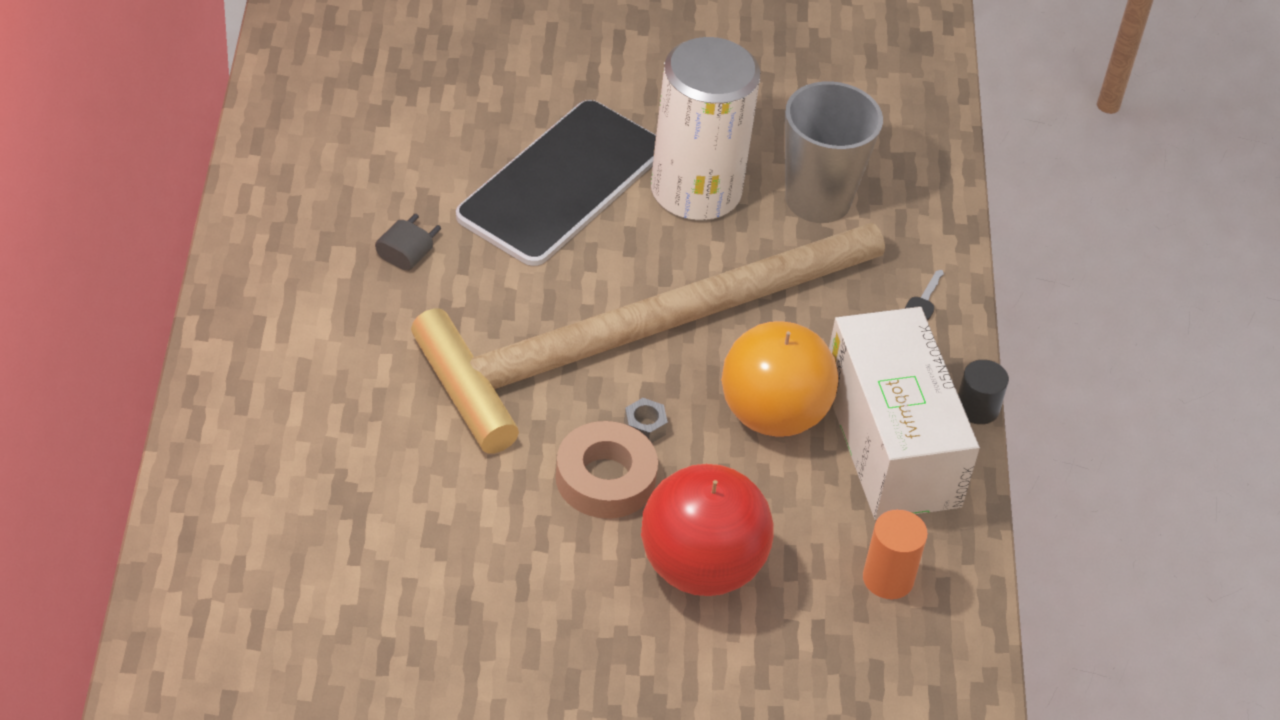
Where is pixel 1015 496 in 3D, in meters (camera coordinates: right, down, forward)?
(0.378, 0.138, 2.417)

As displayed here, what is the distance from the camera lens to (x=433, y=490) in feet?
5.033

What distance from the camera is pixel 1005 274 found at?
8.596 feet

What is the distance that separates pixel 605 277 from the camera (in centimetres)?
166.8

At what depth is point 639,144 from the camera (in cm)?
174.6

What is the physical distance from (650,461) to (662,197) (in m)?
0.246

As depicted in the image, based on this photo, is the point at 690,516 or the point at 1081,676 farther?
the point at 1081,676

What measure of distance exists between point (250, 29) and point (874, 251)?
505 mm

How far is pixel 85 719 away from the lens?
1404mm

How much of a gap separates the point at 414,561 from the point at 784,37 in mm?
573

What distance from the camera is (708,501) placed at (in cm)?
145.1

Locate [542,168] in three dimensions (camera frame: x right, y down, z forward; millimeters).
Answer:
(-70, -138, 1722)

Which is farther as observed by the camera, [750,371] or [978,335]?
[978,335]

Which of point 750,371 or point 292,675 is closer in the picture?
point 292,675

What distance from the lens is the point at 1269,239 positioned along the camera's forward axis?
105.84 inches

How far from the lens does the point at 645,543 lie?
57.93 inches

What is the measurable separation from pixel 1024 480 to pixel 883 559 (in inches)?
38.63
